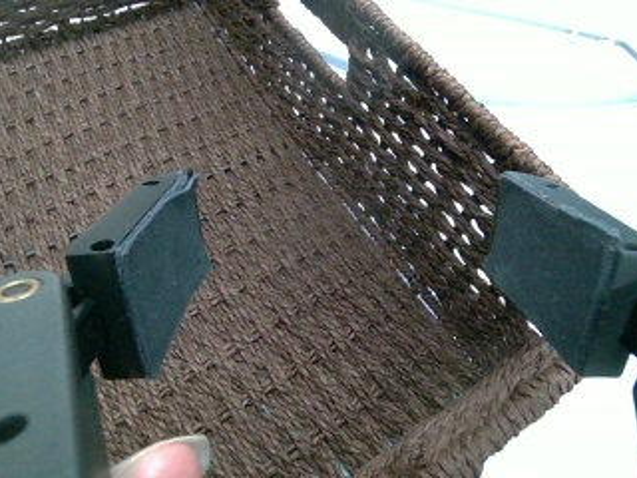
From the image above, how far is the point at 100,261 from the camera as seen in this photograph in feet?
0.245

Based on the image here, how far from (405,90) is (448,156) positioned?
0.033 metres

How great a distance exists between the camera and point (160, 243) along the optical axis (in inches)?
3.54

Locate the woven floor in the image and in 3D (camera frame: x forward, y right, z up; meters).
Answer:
(299, 299), at (0.233, -0.010, -0.033)

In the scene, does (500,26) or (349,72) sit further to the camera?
(500,26)

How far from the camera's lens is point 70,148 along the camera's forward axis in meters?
0.274

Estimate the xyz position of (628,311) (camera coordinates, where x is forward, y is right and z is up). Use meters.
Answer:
(0.077, 0.056, -0.013)

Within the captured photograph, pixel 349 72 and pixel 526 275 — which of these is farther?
pixel 349 72

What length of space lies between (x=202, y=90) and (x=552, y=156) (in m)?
0.254

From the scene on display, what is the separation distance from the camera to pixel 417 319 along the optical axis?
231 millimetres

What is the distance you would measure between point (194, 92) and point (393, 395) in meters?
0.239

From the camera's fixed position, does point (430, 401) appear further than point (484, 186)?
Yes

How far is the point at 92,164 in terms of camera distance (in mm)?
269

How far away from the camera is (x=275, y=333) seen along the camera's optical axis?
22.3 cm

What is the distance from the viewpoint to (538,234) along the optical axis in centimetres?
9.3

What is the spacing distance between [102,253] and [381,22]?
0.481 feet

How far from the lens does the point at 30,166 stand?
265mm

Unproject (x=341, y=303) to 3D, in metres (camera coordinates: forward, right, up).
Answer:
(0.233, 0.012, -0.035)
